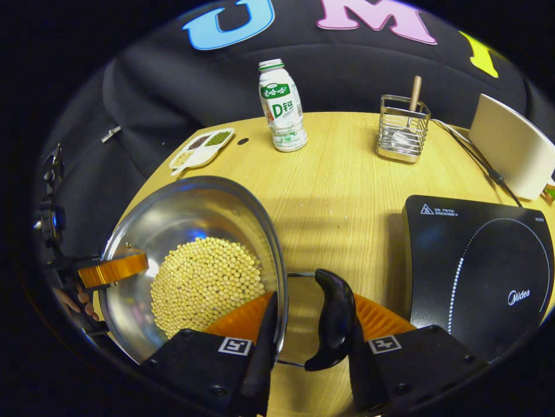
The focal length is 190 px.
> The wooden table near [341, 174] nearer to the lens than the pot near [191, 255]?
No.
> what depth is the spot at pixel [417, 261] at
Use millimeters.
Around 109mm.
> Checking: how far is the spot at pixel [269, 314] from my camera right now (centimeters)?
It's about 9.6cm away.
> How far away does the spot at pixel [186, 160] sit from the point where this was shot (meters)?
The depth is 0.393m.
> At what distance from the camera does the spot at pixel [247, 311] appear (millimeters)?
Somewhere near 102mm.
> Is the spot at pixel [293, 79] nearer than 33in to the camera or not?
Yes.
